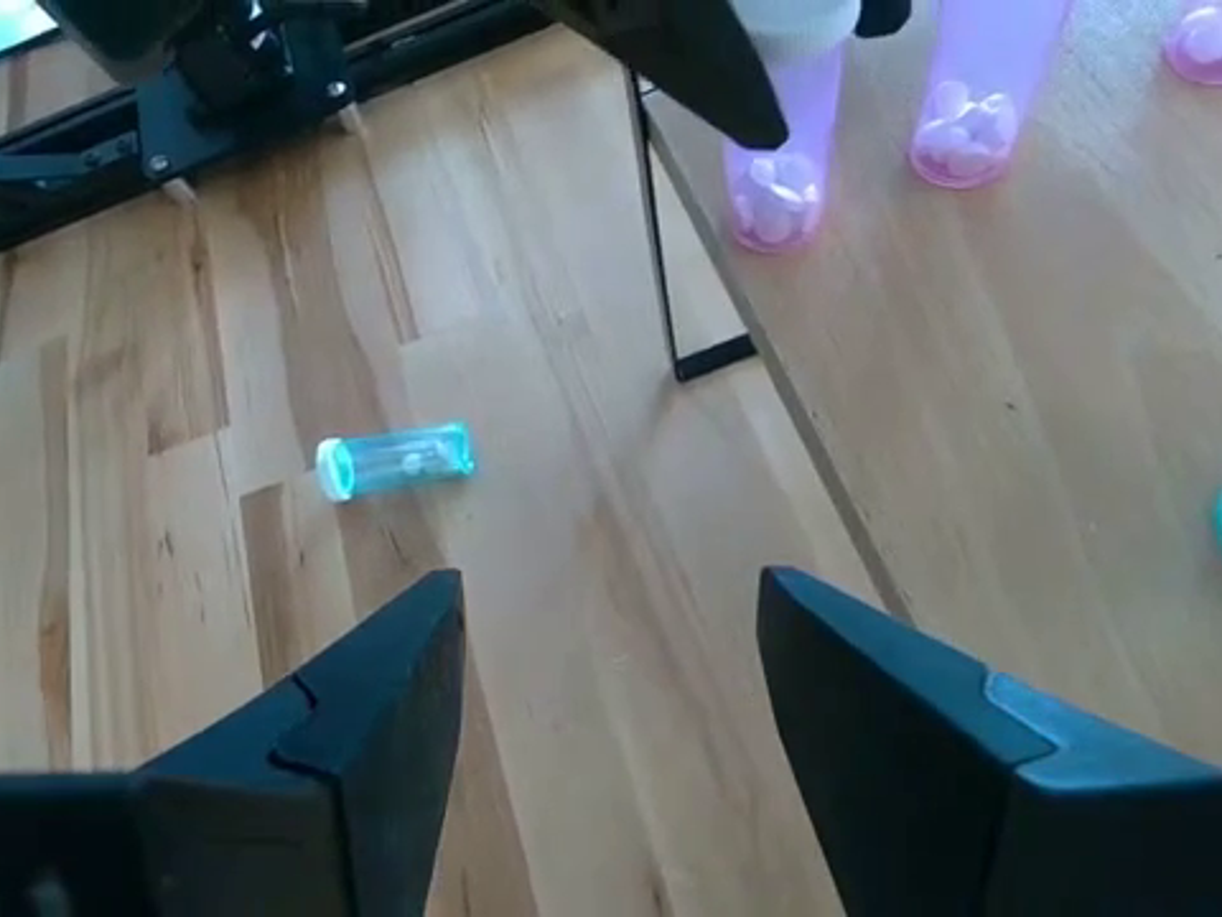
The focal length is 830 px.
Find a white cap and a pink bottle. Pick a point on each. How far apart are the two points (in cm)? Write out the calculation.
White cap: pixel (793, 42), depth ≈ 17.0 cm
Pink bottle: pixel (973, 75), depth ≈ 18.5 cm
Offset across the image ≈ 4.5 cm
Depth offset = 18.5 − 17.0 = 1.5 cm
Distance = √(offset across the image² + depth offset²) = √(4.5² + 1.5²) = 4.7 cm
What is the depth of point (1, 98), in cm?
54.6
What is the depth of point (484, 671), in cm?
31.4
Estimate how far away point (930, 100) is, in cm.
19.1
